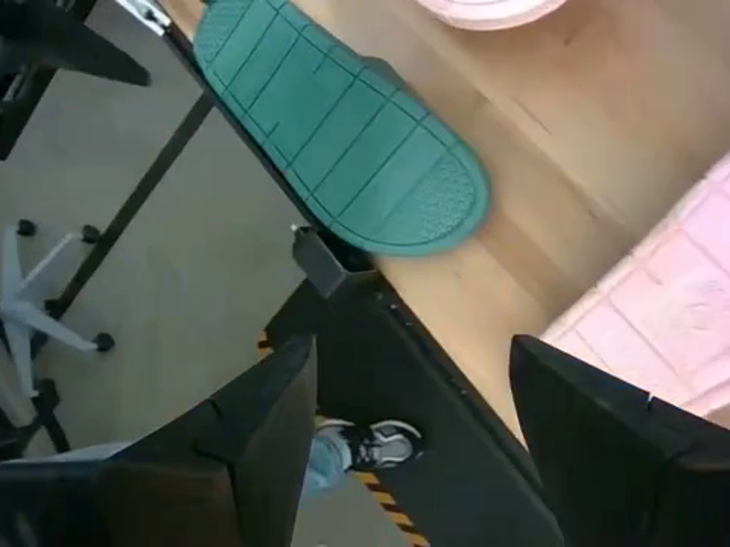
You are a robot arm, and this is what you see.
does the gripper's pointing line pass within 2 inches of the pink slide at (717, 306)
no
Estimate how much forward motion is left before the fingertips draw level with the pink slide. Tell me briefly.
Still 4.6 inches.
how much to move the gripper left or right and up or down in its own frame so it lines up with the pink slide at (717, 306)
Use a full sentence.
Move the gripper 5.8 inches to the right and 1.6 inches down.
